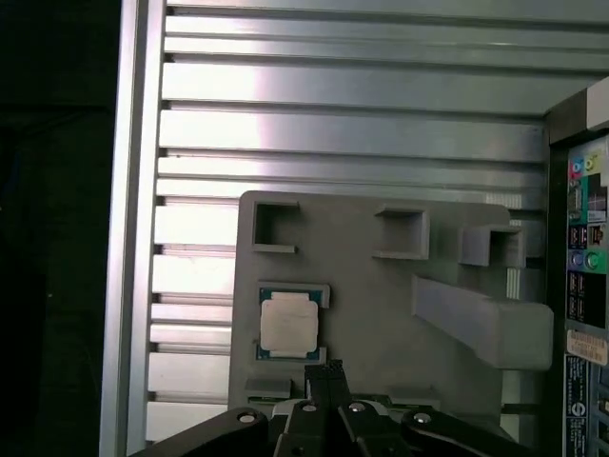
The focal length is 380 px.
how far apart the surface at (419, 440) and the surface at (487, 372)

About 23.6 centimetres

What's the camera's distance to the surface at (278, 423)?

About 11.2 centimetres

Tell me if the surface at (487, 372) is beyond 15 centimetres from the camera. Reply YES or NO.

YES

Looking at this photo, would you say the surface at (437, 301) is nearer to the camera than the surface at (127, 129)? Reply YES or NO.

YES

The surface at (462, 432) and the surface at (430, 44): how much farther off is the second one?

About 21.2 centimetres

From this vantage point, how far off is the surface at (419, 440)?

About 10.2 centimetres

